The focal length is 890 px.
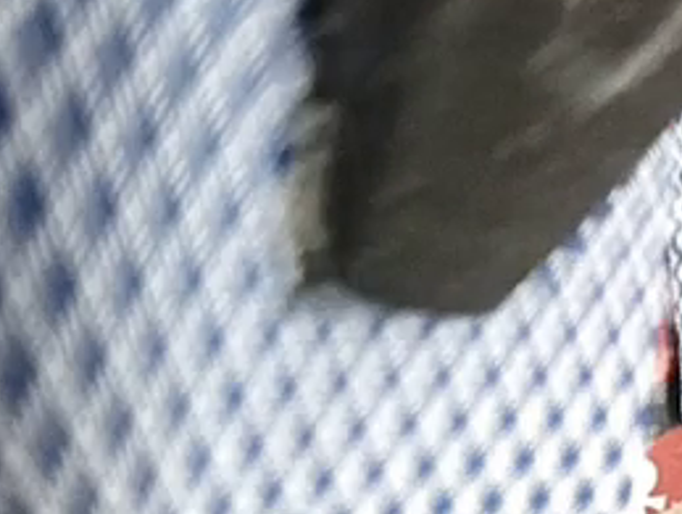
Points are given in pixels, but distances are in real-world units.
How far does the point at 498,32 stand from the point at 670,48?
0.038 ft

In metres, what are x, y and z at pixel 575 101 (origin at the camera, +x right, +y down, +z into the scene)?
(0.012, -0.008, 0.043)

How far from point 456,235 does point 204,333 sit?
15mm

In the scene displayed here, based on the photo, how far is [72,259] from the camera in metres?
0.043

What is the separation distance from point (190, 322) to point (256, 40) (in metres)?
0.016

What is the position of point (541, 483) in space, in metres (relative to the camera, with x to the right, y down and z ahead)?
(0.015, 0.017, 0.065)

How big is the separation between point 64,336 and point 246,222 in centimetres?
1.1

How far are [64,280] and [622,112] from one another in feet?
0.100

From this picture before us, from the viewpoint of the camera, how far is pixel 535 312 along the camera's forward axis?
6.4 cm

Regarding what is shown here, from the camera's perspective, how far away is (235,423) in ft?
0.168

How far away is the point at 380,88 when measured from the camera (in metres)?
0.041

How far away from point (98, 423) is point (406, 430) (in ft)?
0.070

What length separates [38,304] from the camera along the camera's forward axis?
0.043m

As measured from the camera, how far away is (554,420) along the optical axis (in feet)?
0.214

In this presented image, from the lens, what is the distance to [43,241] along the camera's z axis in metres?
0.042

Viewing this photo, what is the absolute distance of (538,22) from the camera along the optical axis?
0.128ft

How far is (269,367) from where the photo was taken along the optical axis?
0.052 meters

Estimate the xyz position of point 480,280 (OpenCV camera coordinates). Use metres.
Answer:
(0.008, 0.001, 0.049)
